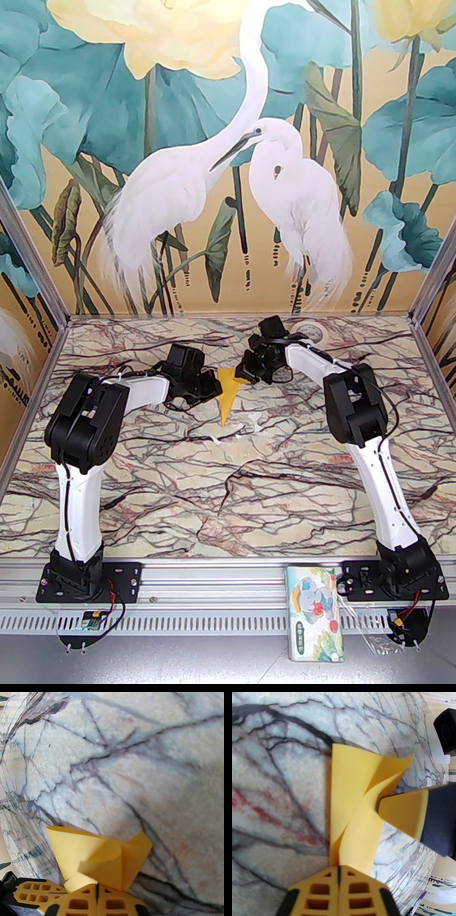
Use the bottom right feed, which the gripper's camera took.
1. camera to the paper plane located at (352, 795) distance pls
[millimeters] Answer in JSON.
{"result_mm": 92}
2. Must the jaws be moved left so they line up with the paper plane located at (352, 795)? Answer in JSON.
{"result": false}
